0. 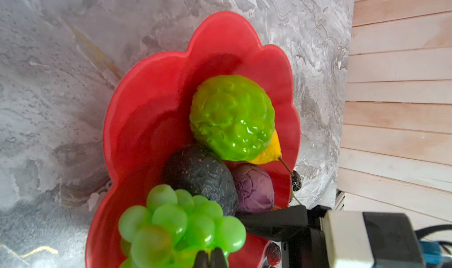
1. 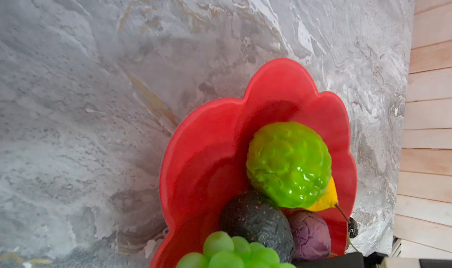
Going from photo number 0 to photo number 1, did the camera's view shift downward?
no

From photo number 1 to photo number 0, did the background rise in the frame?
yes

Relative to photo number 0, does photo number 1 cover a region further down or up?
up

